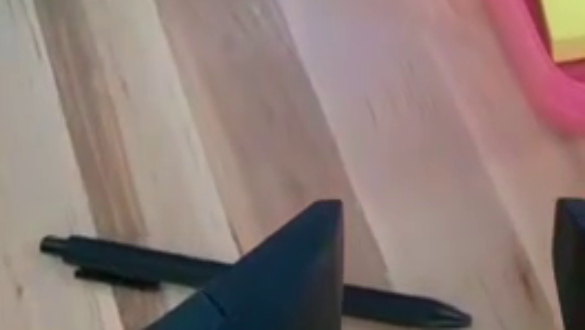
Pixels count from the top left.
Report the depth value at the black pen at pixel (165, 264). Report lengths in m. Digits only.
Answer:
0.247
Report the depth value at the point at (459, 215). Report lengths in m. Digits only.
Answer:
0.238
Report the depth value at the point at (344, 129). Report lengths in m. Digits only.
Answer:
0.254
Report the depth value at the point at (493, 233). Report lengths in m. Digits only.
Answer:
0.235
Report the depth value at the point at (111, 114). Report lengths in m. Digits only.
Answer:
0.273
